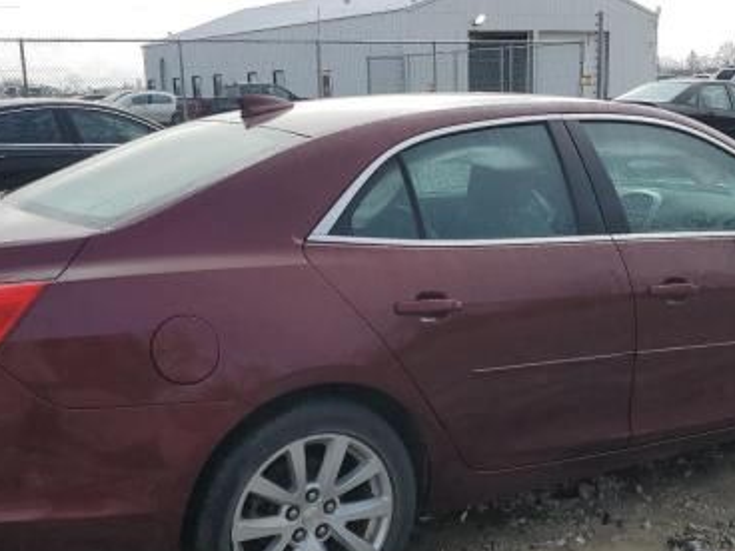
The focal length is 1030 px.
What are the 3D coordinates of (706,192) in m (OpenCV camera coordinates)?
(1.31, -0.32, 3.98)

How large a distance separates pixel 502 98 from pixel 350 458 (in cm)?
152

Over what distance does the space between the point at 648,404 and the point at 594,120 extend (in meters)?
1.05

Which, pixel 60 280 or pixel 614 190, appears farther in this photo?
pixel 614 190

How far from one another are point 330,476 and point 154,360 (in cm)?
66

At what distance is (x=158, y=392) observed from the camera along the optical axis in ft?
9.14

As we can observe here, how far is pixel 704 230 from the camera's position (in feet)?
12.7

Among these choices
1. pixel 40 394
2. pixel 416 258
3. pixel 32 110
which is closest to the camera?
pixel 40 394

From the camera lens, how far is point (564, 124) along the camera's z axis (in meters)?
3.72

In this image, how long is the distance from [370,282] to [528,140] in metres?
0.91

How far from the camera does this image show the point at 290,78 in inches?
1614

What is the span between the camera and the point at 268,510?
304 centimetres

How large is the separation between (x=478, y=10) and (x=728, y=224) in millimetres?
34713

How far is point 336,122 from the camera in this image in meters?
3.47

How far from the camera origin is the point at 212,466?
9.58ft

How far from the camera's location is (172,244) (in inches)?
115

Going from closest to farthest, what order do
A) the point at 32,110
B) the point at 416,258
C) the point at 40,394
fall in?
1. the point at 40,394
2. the point at 416,258
3. the point at 32,110

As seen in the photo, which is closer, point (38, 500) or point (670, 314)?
point (38, 500)

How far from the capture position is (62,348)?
107 inches

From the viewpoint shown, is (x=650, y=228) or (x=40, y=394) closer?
(x=40, y=394)

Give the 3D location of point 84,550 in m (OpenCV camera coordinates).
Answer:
(-0.78, 0.76, 2.83)

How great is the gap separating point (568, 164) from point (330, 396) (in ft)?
4.14

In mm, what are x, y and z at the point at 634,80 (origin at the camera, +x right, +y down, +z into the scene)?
(10222, -7440, 39803)
